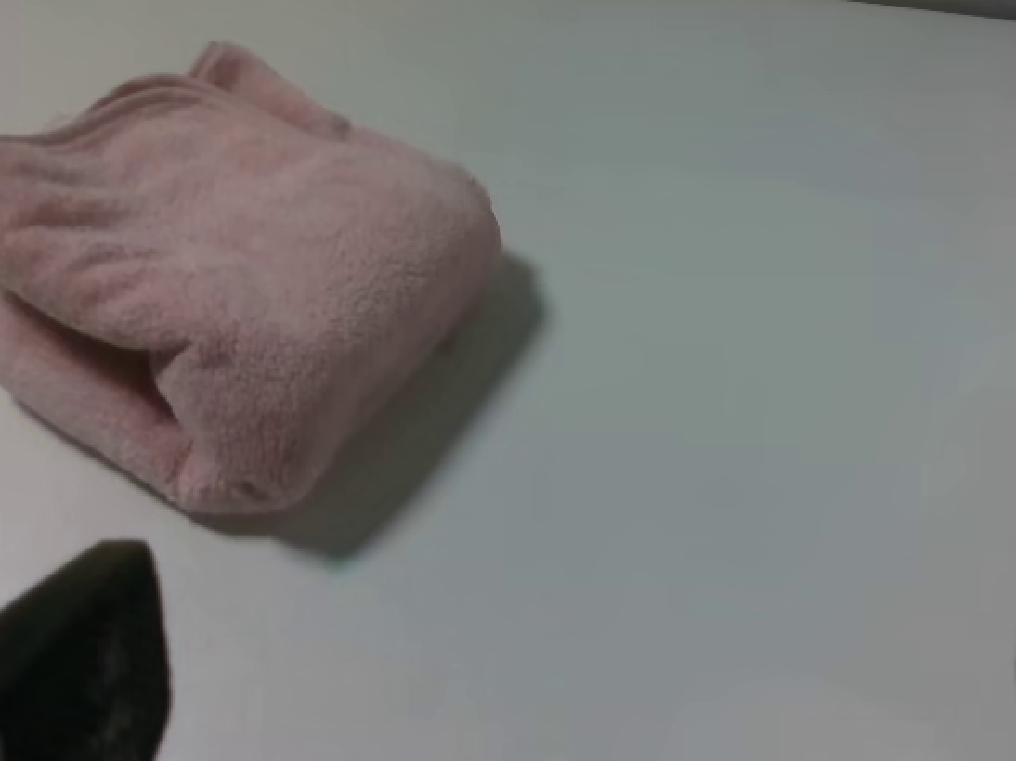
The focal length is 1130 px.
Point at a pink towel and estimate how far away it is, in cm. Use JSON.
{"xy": [233, 336], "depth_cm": 37.3}
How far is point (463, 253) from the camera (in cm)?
44.0
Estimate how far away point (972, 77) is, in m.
0.635
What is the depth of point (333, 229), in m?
0.416
